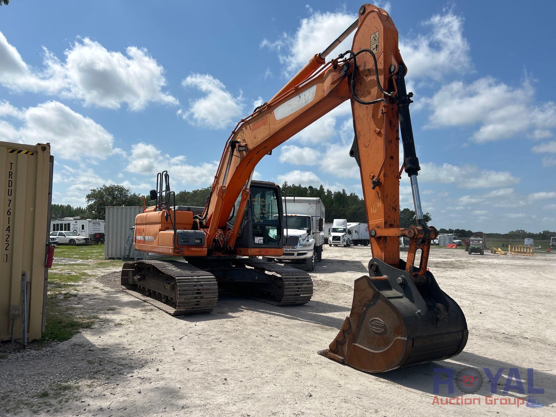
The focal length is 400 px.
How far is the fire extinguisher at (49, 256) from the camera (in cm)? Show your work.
Edges: (51, 244), (48, 268)
True size ≈ 34.7 cm
Size in the image = √((51 − 48)² + (268 − 244)²) = 24 px
Depth = focal length × true size ÷ size in the image = 400 × 34.7 ÷ 24 = 578.3 cm
